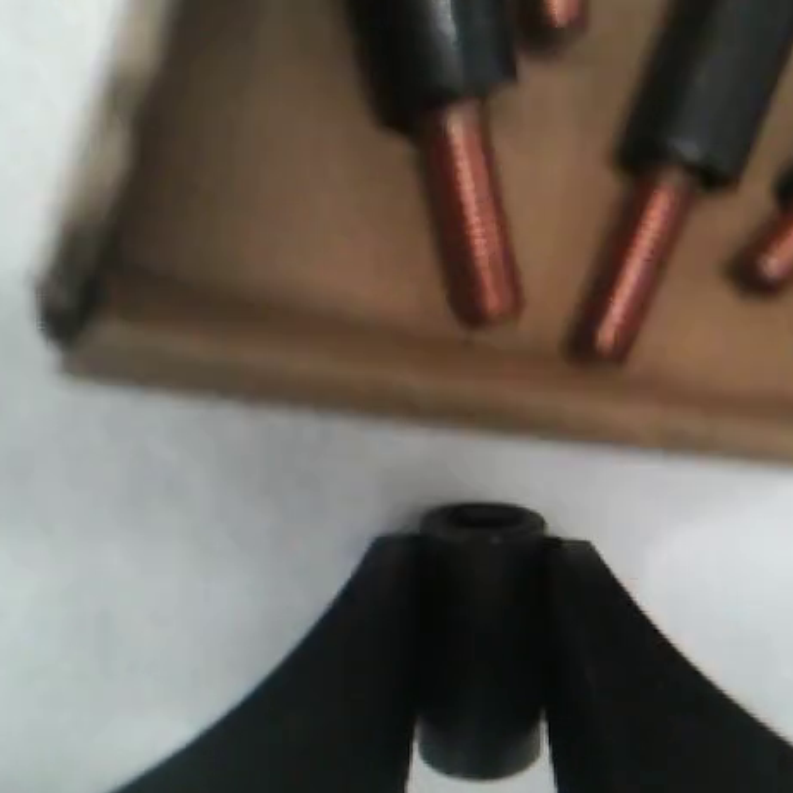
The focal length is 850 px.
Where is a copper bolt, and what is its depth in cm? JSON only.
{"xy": [453, 136], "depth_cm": 10.8}
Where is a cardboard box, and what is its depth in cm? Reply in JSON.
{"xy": [246, 253], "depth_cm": 11.0}
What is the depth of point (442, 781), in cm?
13.5
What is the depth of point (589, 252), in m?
0.128
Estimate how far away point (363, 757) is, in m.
0.071
